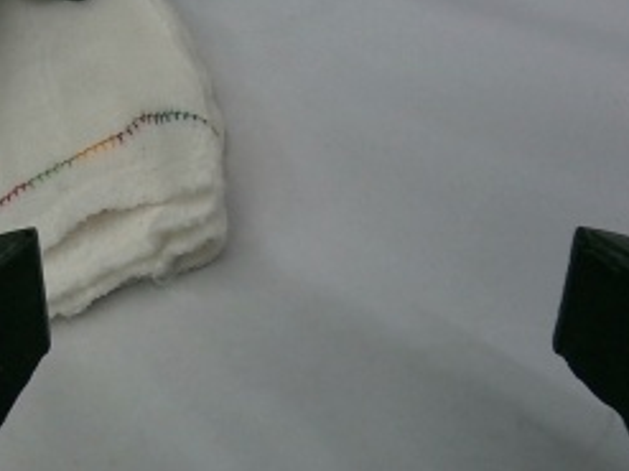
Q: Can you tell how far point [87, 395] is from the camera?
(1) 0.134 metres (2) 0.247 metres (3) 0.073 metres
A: (1) 0.134 metres
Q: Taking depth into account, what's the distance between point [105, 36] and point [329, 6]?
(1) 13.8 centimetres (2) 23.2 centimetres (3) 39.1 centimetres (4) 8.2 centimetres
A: (4) 8.2 centimetres
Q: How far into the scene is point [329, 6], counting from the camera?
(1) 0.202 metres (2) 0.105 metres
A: (1) 0.202 metres
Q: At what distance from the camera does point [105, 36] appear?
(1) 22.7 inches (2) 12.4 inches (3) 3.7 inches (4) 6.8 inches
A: (4) 6.8 inches
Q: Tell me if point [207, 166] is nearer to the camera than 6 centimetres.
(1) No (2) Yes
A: (1) No
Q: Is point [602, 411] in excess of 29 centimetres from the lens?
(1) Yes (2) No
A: (2) No
